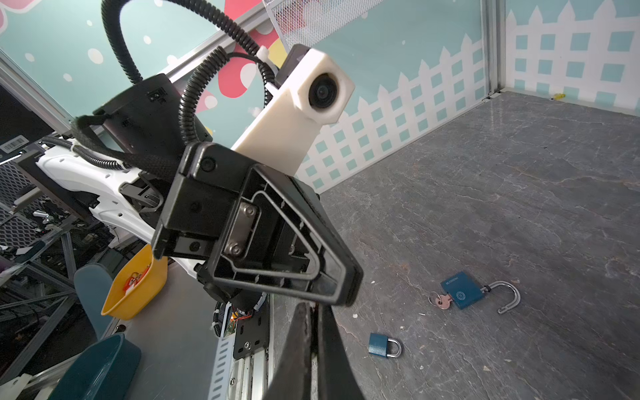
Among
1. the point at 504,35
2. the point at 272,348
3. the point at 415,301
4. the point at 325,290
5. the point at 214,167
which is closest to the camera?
the point at 325,290

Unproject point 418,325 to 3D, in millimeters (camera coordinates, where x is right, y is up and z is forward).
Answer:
(144, -174, 310)

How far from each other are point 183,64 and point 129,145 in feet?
1.433

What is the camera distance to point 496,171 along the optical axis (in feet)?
1.395

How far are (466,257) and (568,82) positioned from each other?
0.466 m

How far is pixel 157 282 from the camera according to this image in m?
0.634

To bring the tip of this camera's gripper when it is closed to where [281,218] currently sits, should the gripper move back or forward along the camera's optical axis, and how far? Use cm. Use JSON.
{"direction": "forward", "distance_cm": 4.0}

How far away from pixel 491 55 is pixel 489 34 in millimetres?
48

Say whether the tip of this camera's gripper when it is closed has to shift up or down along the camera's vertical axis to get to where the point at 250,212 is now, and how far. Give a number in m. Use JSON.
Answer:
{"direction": "up", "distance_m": 0.039}

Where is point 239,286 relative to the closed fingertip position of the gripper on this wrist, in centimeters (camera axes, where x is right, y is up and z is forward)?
(-3.8, 0.5, 2.0)

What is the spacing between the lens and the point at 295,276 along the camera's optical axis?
0.321 ft

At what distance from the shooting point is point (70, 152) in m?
0.289

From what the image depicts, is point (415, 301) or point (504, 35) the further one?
point (504, 35)

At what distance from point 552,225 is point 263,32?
2.049ft

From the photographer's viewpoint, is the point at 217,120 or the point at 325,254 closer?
the point at 325,254

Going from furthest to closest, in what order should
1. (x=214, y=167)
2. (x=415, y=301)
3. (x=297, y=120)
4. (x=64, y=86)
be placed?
(x=64, y=86), (x=415, y=301), (x=297, y=120), (x=214, y=167)

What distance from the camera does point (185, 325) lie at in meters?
0.519

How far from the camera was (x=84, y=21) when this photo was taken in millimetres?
456

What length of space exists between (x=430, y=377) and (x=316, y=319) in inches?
11.07

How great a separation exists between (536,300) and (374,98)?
51.6cm

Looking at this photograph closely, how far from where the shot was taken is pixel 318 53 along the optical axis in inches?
5.07

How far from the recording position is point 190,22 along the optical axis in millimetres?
481

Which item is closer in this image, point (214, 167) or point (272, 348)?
point (214, 167)

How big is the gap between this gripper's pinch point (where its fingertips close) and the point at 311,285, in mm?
13

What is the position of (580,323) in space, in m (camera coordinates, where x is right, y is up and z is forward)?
(0.288, -0.133, 0.242)

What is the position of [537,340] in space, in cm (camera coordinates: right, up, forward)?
(24.7, -15.5, 24.8)

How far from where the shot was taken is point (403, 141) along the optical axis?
69.9 centimetres
